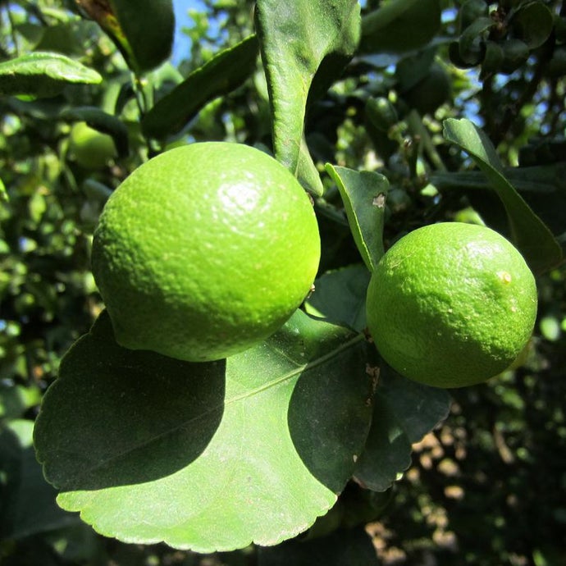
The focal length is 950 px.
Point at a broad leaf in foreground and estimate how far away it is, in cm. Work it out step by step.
Location: (207, 436)
Endpoints: (37, 454), (369, 419)
Apparent span = √((369 - 37)² + (454 - 419)²) = 334 px
Real span ≈ 8.7 cm
Depth = focal length · real span / apparent span = 950 · 8.7 / 334 = 24.7 cm
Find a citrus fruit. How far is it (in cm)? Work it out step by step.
Location: (205, 252)
Endpoints: (110, 316), (300, 186)
Apparent span = √((300 - 110)² + (316 - 186)²) = 230 px
Real span ≈ 5.4 cm
Depth = focal length · real span / apparent span = 950 · 5.4 / 230 = 22.3 cm
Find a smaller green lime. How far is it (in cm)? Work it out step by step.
Location: (452, 304)
Endpoints: (372, 334), (532, 275)
Apparent span = √((532 - 372)² + (334 - 275)²) = 171 px
Real span ≈ 4.5 cm
Depth = focal length · real span / apparent span = 950 · 4.5 / 171 = 25.0 cm
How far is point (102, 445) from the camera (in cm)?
24.2
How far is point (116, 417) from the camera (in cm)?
24.4
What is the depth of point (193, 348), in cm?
22.5
